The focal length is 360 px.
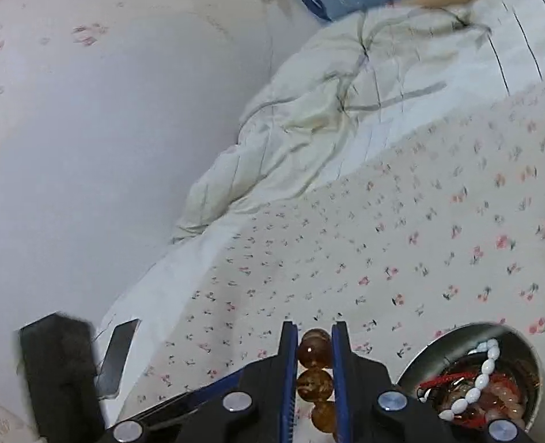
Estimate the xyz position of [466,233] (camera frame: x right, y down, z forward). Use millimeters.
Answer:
(176, 9, 289)

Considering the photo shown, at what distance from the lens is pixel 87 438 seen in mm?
148

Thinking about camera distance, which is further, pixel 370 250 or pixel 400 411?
pixel 370 250

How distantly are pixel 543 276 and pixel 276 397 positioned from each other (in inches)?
8.71

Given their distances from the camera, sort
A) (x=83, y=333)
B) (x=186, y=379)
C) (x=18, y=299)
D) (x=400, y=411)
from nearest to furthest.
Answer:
1. (x=400, y=411)
2. (x=83, y=333)
3. (x=186, y=379)
4. (x=18, y=299)

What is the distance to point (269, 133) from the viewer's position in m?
0.82

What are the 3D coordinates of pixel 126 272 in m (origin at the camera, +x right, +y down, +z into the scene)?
(-0.363, 0.118, 0.817)

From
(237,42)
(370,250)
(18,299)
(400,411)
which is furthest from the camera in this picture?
(237,42)

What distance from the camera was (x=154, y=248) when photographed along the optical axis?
0.86m

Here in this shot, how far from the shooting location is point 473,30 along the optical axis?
531 millimetres

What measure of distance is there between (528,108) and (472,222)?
0.538 ft

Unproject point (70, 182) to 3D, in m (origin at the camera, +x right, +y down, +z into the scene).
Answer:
(-0.527, -0.109, 0.811)

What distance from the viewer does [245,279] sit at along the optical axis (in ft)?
1.91

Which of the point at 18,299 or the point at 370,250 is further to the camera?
the point at 18,299

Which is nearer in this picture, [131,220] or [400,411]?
[400,411]

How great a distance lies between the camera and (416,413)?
0.217 ft

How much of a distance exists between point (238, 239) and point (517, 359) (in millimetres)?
545

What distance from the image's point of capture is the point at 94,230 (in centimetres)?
81.1

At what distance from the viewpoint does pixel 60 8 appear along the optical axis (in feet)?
2.90

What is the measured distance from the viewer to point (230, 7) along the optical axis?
1.07 meters

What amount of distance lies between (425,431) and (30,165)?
998 mm

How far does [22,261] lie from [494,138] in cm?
96.1

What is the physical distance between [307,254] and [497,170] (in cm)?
29.7
